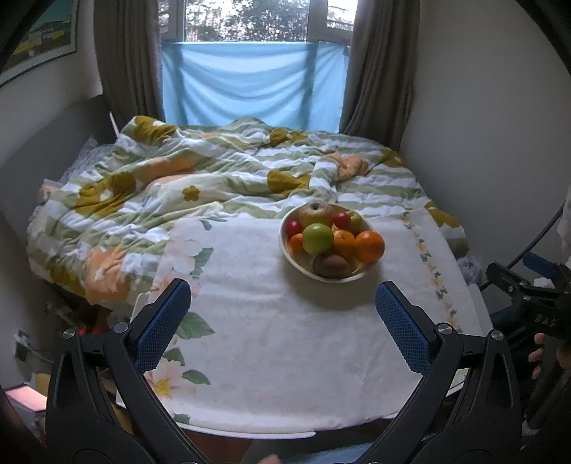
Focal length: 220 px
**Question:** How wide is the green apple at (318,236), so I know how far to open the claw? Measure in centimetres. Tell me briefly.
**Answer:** Close to 5.1 cm.

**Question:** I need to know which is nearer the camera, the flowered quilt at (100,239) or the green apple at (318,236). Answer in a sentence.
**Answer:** The nearer one is the green apple.

